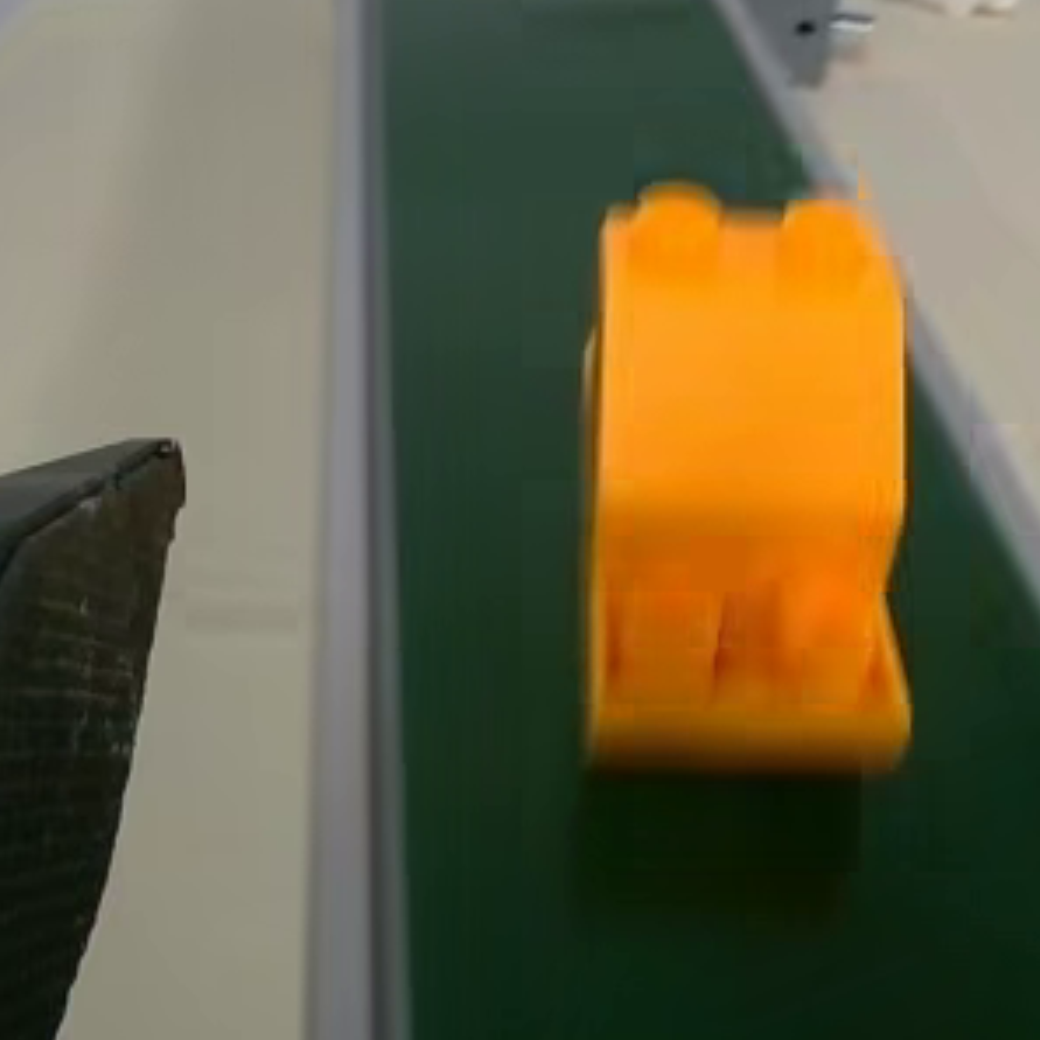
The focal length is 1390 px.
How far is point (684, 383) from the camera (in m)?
0.119
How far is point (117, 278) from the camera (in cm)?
35.6
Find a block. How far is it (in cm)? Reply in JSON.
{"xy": [751, 484], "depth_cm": 11.7}
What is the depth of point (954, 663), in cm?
14.5
